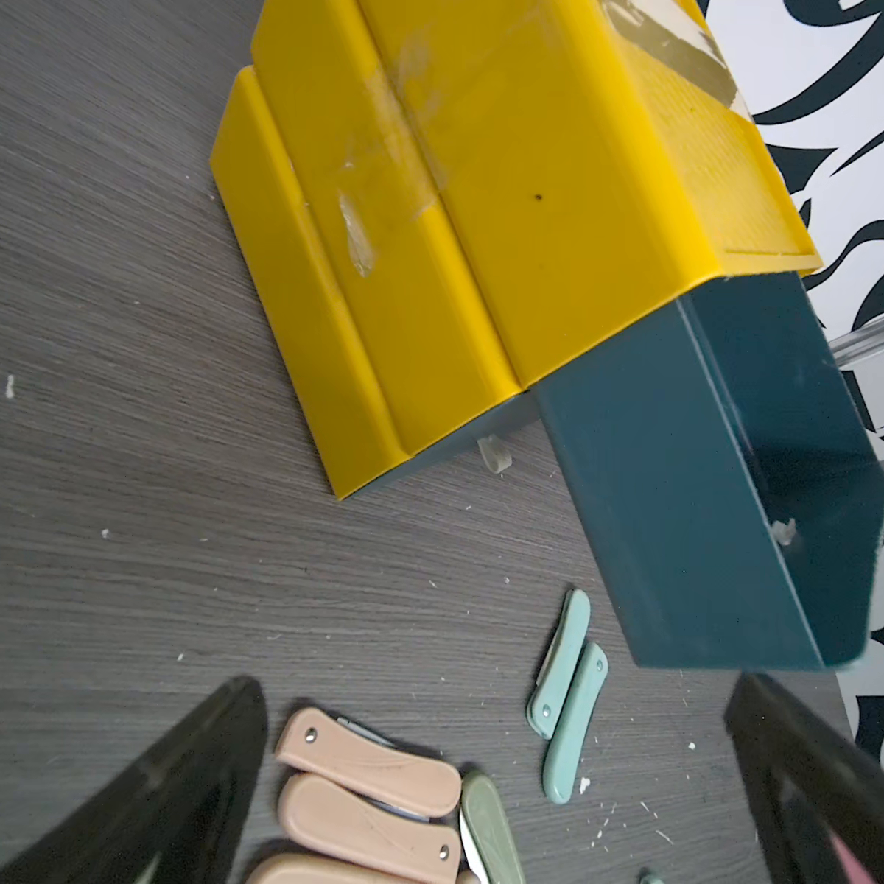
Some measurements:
<question>need to line the fingers up with the teal knife at <567, 744>, which way, left or right? Reply in plain English.</question>
<answer>Going by the photo, right.</answer>
<question>From the fingertips, how far forward (along the gripper axis) is the teal knife at <567, 744>? Reply in plain English.</question>
<answer>Close to 5 inches.</answer>
<question>Which way, up or down in the wrist camera picture, should the jaws move so they point straight at the teal knife at <567, 744>? Reply in plain English.</question>
<answer>Should be down.</answer>
